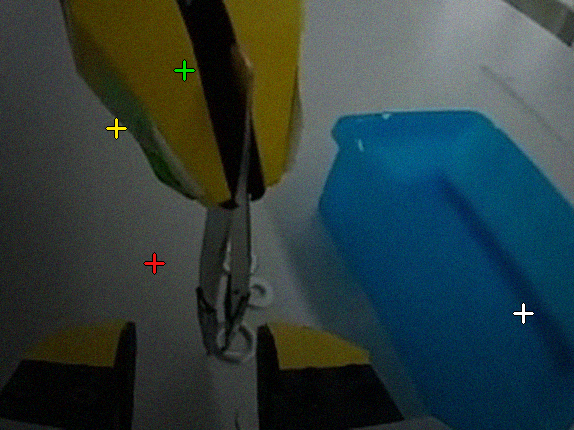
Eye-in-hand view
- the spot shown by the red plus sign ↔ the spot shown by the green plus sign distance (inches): 4.8
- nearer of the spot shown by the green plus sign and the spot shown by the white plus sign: spot shown by the green plus sign
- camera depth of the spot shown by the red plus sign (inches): 6.9
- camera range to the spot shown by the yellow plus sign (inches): 8.9
